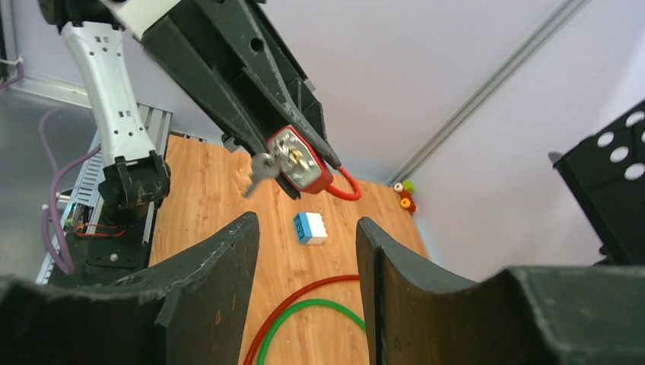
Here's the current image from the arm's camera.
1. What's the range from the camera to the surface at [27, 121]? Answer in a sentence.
The camera is 587 mm from the surface at [27, 121].
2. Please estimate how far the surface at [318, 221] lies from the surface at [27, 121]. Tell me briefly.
Around 586 mm.
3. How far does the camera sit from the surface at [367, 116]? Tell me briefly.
891 mm or so.
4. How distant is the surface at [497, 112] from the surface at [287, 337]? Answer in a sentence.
My estimate is 750 mm.
